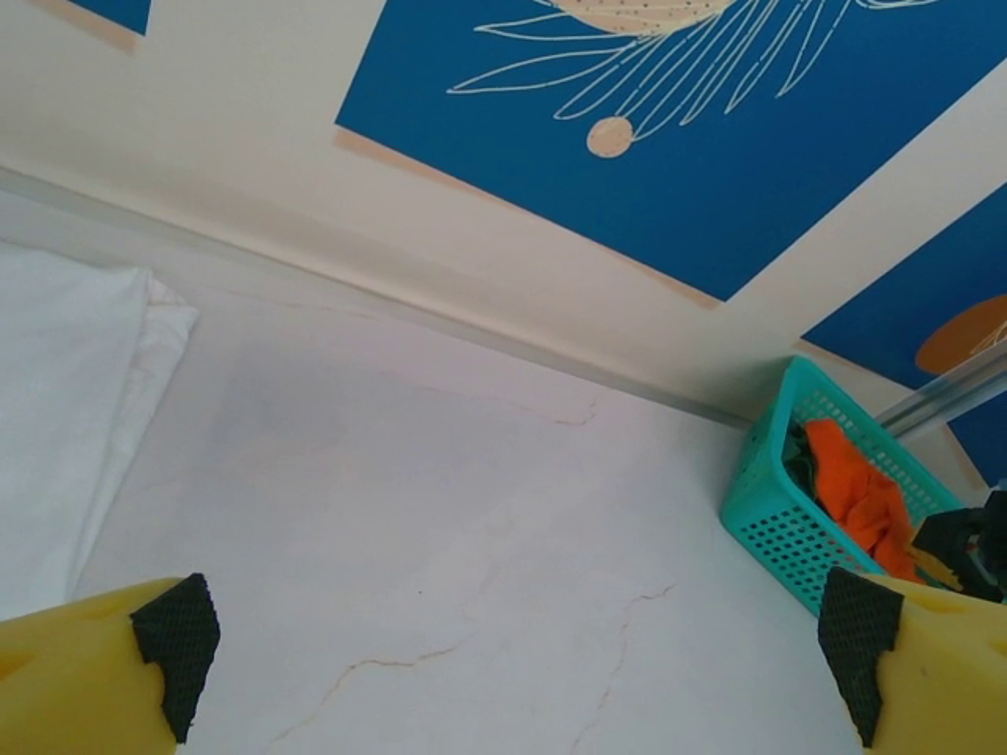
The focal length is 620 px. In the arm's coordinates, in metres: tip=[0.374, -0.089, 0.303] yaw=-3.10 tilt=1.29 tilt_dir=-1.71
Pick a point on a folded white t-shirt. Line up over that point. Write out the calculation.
Folded white t-shirt: pixel (63, 409)
Going straight down, the gripper lands: below the picture
Offset right in the picture ≈ -0.122 m
Offset up in the picture ≈ 0.177 m
Picture right, in the arm's axes = (cos(yaw), sin(yaw)) = (cos(-3.10), sin(-3.10)) = (-0.999, -0.042)
Picture up, in the arm's axes = (-sin(yaw), cos(yaw)) = (0.042, -0.999)
Move = offset right · picture right + offset up · picture up = -0.122 · (-0.999, -0.042) + 0.177 · (0.042, -0.999) = (0.129, -0.172) m
Goal = tip + move = (0.374, -0.089) + (0.129, -0.172) = (0.503, -0.261) m
Distance to move = √(0.129² + (-0.172)²) = 0.215 m
Lined up before the move (within 0.02 m)? 0.215 ≥ 0.02, so no
